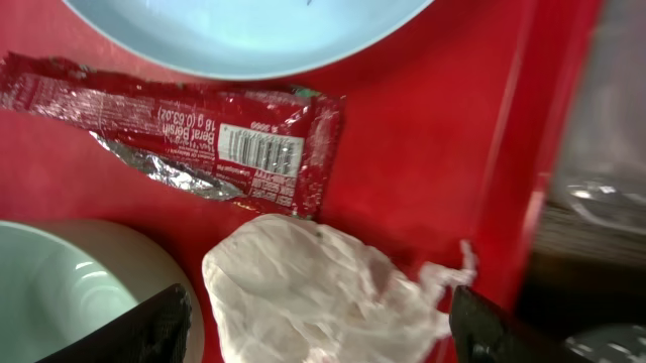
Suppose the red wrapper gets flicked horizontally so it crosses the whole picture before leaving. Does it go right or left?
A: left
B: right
B: right
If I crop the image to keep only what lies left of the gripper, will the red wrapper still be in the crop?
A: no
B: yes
B: yes
